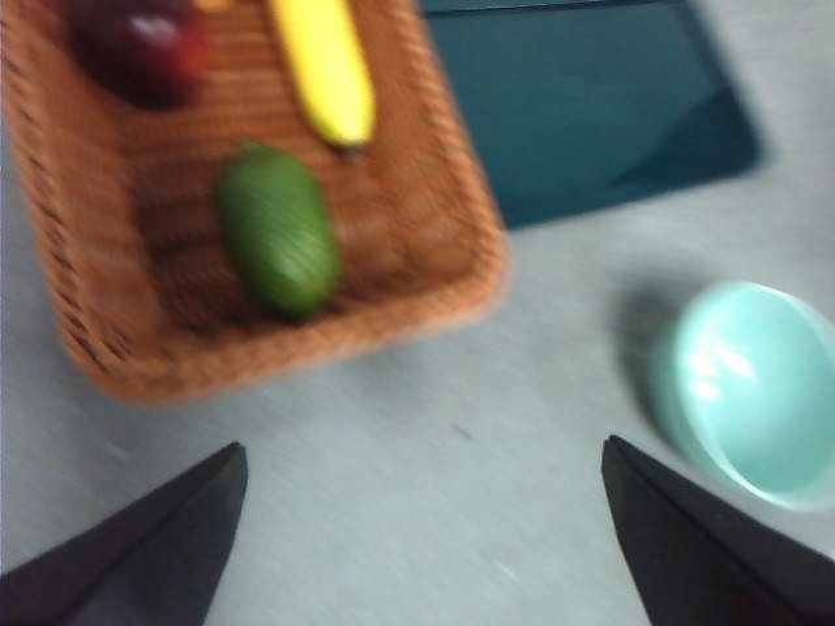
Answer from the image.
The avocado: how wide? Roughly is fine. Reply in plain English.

The real width of the avocado is roughly 0.05 m.

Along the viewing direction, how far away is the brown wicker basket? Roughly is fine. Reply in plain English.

As far as I can tell, the brown wicker basket is 0.25 m from the camera.

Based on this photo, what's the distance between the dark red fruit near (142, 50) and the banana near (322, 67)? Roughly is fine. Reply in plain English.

Measured point to point, the dark red fruit and the banana are 0.08 m apart.

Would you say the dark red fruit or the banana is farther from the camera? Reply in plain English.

From the camera's viewpoint, the farther of the dark red fruit and the banana is the banana.

